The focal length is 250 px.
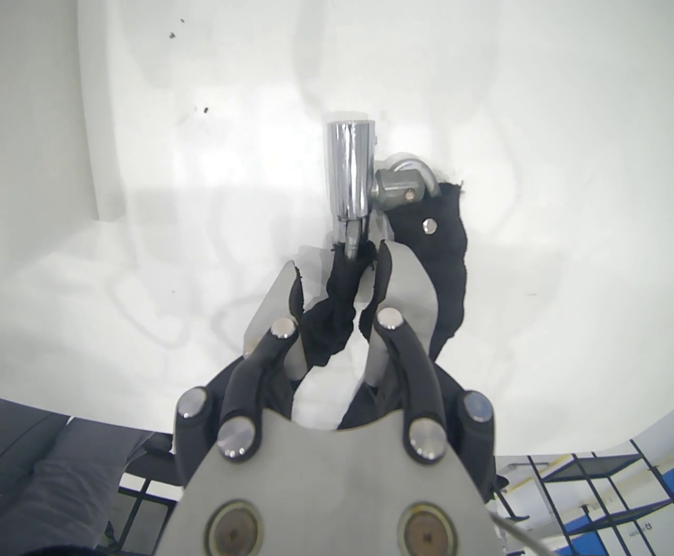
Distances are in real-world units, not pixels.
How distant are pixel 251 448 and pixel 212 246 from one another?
9.8cm

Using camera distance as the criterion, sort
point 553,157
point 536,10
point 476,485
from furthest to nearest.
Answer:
point 553,157, point 536,10, point 476,485

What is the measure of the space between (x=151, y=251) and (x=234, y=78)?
0.093 meters

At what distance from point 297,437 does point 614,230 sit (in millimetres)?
182

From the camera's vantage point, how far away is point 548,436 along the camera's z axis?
260 mm

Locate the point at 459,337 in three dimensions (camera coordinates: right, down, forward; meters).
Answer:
(0.083, 0.046, 0.170)

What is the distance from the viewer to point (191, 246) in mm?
126

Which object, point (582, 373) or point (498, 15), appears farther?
point (582, 373)

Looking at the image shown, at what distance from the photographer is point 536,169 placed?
0.109 meters

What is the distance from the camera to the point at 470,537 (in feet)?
0.144

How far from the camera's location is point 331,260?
5.22 inches

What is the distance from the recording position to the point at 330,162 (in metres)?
0.100

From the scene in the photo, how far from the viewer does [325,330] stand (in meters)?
0.116

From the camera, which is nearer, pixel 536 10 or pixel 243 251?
pixel 536 10

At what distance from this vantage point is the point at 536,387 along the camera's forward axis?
0.675 ft

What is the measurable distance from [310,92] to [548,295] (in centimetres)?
17.2

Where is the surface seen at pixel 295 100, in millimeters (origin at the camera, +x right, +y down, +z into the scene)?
(-15, -63, 93)

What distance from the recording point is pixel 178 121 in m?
0.096

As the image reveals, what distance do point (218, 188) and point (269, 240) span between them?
0.033m

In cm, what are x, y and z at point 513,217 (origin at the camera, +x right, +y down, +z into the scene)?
(8.6, -2.5, 12.1)

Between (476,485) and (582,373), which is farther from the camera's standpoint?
(582,373)

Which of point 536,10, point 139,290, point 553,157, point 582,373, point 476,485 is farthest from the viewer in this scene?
point 582,373

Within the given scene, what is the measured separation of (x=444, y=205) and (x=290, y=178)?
0.218 feet
